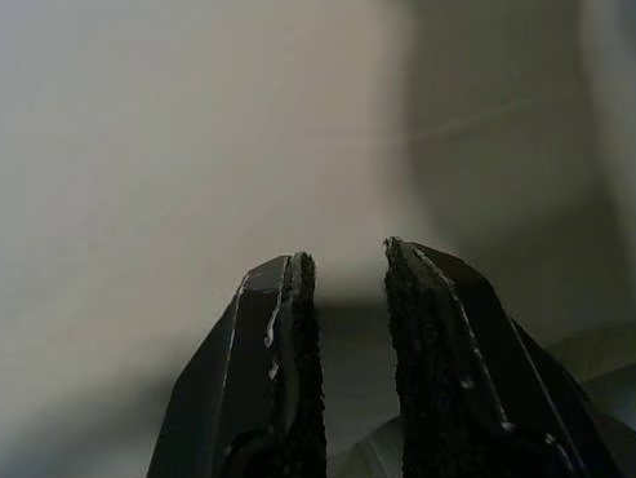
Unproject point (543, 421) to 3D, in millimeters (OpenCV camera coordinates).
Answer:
(26, 21, 62)

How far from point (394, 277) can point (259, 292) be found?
3.2cm

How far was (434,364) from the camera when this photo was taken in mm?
76

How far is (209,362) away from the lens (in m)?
0.07

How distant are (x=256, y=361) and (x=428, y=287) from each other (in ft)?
0.09

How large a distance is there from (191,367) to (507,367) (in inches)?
1.64

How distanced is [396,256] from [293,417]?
0.04 meters

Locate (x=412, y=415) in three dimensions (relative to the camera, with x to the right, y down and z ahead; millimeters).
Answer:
(15, 29, 88)

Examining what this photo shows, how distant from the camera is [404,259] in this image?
0.313 feet

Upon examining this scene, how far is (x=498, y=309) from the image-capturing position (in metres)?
0.07

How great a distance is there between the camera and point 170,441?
6.3cm

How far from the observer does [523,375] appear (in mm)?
66

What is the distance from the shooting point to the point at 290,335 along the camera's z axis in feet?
0.24

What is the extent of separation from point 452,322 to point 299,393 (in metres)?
0.02

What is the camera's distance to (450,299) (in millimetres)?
76

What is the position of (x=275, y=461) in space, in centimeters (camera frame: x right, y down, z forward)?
(-0.5, 2.6, 6.3)

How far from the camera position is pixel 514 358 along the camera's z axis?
2.68 inches
